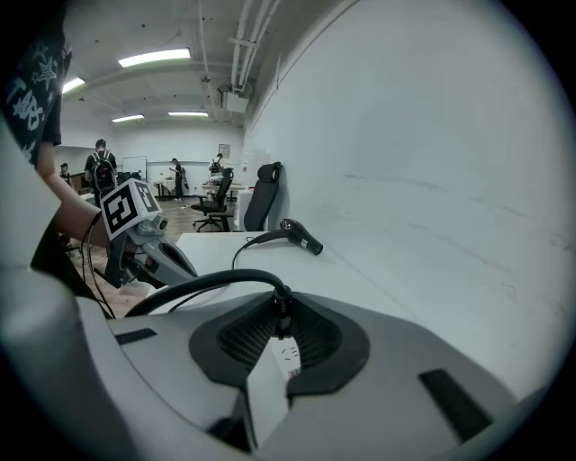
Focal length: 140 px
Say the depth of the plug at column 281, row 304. Its depth is about 10.0 centimeters.
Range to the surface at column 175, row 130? About 346.6 centimeters from the camera.
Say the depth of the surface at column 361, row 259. 41.6 centimeters or so.
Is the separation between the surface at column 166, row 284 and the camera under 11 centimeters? no
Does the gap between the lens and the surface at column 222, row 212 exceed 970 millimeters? yes
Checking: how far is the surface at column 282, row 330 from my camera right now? Around 10.1 centimeters.
